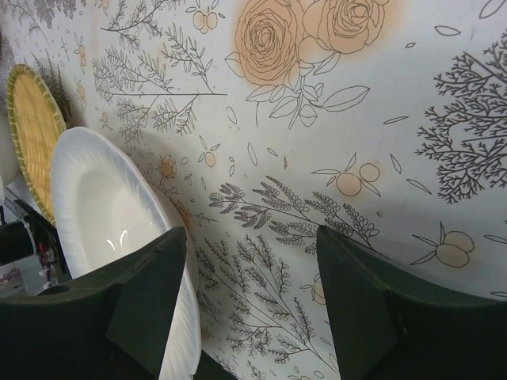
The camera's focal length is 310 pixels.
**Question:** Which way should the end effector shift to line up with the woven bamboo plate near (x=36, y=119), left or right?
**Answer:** left

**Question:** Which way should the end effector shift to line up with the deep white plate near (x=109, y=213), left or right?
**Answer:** left

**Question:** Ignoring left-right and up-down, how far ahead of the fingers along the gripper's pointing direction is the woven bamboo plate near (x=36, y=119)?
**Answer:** 8.0 inches

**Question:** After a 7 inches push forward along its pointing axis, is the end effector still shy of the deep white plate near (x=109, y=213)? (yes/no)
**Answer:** no

